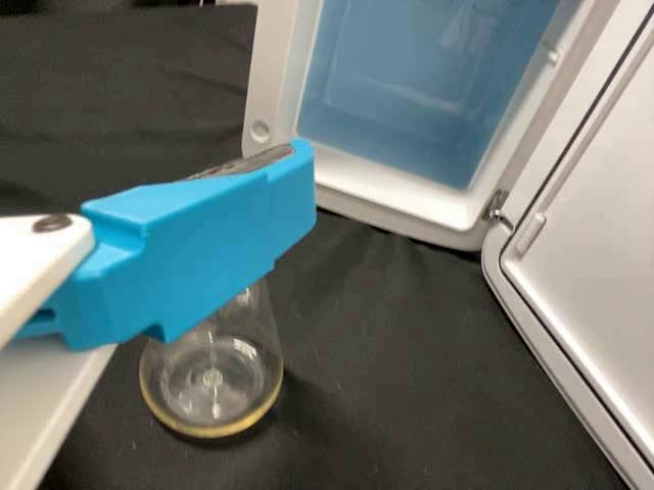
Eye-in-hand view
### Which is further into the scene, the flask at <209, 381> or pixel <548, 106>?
pixel <548, 106>

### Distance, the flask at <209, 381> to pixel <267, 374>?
3.4 cm

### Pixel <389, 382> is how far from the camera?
30.8 cm

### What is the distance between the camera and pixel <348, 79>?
46.7 cm

